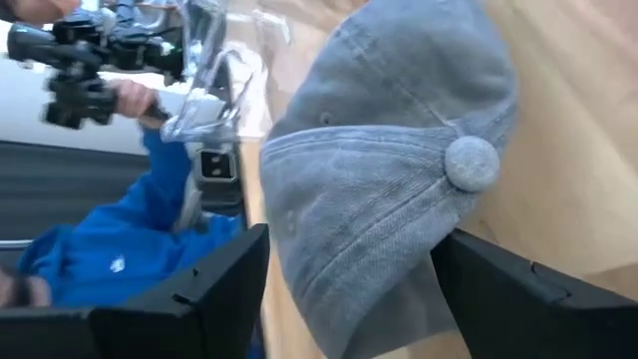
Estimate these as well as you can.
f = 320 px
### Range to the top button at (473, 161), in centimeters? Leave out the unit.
9.6

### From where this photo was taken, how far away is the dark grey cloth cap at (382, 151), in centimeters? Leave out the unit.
10.4

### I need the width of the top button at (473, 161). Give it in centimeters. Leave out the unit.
1.7

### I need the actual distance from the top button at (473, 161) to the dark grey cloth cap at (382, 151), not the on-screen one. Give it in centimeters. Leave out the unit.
2.7

